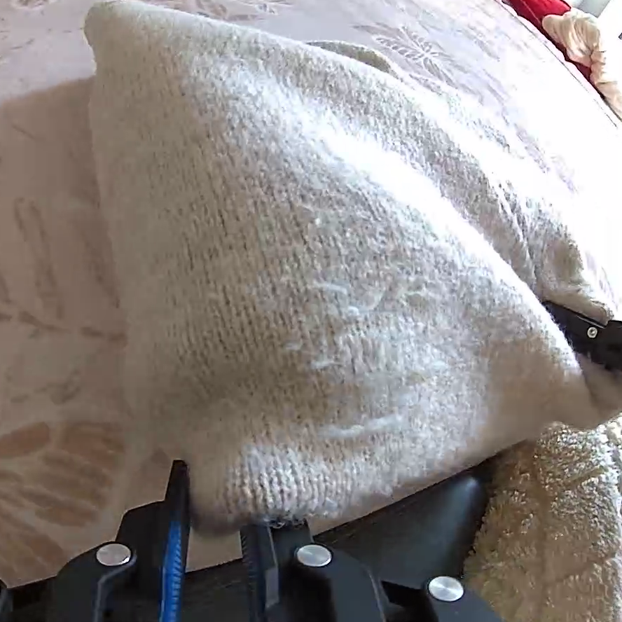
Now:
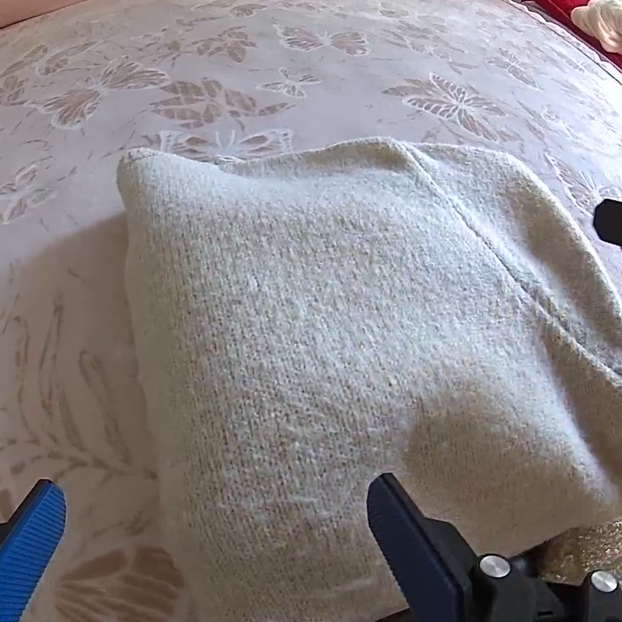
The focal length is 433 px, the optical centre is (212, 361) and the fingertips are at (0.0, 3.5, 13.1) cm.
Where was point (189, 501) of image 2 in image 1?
[171, 305]
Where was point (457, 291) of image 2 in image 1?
[440, 172]
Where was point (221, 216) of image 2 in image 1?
[213, 36]
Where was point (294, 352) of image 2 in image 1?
[305, 142]
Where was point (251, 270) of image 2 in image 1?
[247, 79]
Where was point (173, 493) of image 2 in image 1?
[149, 303]
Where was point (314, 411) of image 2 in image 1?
[336, 195]
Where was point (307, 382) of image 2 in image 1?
[324, 168]
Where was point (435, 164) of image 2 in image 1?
[413, 81]
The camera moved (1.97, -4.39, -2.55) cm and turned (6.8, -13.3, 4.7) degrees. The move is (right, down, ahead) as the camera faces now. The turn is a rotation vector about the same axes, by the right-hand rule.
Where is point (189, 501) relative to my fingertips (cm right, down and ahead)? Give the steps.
In image 1: (171, 305)
Lens distortion: small
Without the rotation = (171, 305) rotated by (-6.8, 13.3, -4.7) degrees = (270, 356)
Shift in y = 356 − 501 = -145 px
Pixels from centre = 356 − 361 = -5 px
Depth = (focal length × move down − pixels from centre × move ahead) / shift = (433 × (-4.39) − (-5) × (-2.55)) / (-145) = (-1900.87 − 12.75) / (-145) = -1913.62 / (-145) = 13.2 cm
Right of the camera = (x − centre x) × depth / focal length = (189 − 212) × 13.2 / 433 = -0.7 cm
Down from the camera = (y − centre y) × depth / focal length = (501 − 361) × 13.2 / 433 = 4.3 cm
Offset = (right, down, depth) − fingertips = (-0.7, 4.3, 13.2) − (0.0, 3.5, 13.1) = (-0.7, 0.8, 0.1) cm
Between the fingers? yes
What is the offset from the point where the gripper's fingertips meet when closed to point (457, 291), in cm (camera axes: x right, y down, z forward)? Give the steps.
In image 1: (440, 172)
Lens distortion: too large to triangulate
Depth ≈ 16.2 cm
Right of the camera ≈ 10.4 cm
Down from the camera ≈ -3.0 cm
Offset = (right, down, depth) − fingertips = (10.4, -3.0, 16.2) − (0.0, 3.5, 13.1) = (10.4, -6.5, 3.1) cm
Between the fingers? no
